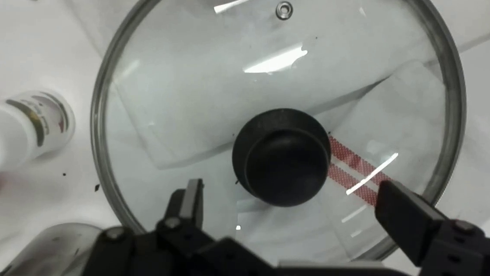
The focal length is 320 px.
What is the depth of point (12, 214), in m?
0.250
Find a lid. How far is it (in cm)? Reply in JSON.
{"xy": [284, 159], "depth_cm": 16.9}
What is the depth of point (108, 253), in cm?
9.8
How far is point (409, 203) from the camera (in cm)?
13.4
